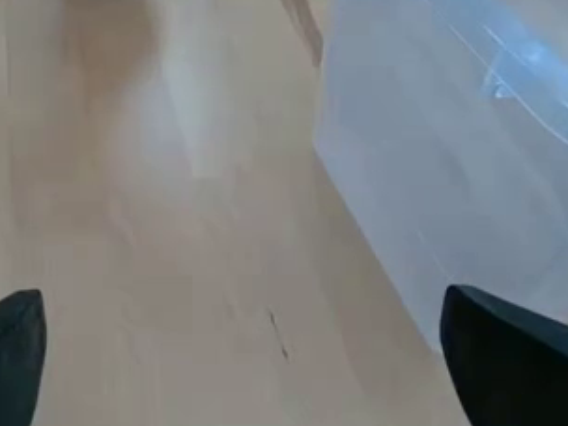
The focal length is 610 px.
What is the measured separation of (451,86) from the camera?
8.48 inches

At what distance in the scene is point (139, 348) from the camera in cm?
25.6

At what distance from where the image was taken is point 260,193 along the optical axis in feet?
1.057

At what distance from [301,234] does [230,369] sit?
0.270 feet

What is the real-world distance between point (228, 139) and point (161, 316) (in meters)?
0.119

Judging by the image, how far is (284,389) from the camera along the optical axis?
256mm

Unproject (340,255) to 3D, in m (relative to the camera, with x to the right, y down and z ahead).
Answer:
(0.027, 0.021, 0.305)

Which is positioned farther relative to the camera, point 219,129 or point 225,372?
point 219,129

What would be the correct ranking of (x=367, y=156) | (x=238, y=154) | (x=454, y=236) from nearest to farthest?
(x=454, y=236) < (x=367, y=156) < (x=238, y=154)

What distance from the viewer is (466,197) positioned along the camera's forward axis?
0.234 metres

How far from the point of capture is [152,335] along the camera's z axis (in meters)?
0.261

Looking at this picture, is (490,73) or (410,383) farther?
(410,383)

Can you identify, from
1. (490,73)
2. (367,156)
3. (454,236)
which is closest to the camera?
(490,73)

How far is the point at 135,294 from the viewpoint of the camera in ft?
0.894

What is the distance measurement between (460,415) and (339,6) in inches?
7.12

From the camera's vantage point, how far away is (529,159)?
197 mm

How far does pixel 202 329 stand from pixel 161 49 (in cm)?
20.2

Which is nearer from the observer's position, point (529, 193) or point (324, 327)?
point (529, 193)

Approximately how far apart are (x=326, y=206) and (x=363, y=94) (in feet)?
0.223

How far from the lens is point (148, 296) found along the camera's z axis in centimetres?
27.3

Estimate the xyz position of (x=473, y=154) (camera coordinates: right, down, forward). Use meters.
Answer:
(0.063, -0.020, 0.218)

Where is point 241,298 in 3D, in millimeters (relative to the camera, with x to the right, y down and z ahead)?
(-20, 39, 280)
